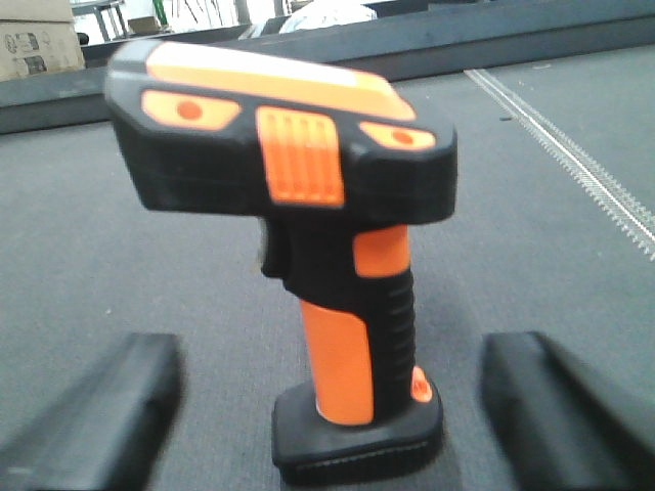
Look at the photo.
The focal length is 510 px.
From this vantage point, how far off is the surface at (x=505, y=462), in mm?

It's about 228 millimetres away.

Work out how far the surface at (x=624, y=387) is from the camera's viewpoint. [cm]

Roughly 25.0 centimetres from the viewpoint.

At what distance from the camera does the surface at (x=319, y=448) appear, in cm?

It's roughly 21.9 centimetres from the lens.

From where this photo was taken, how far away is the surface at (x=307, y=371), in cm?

Looks like 28.8 centimetres.

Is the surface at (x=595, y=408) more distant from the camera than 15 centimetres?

No

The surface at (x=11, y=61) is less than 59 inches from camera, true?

Yes

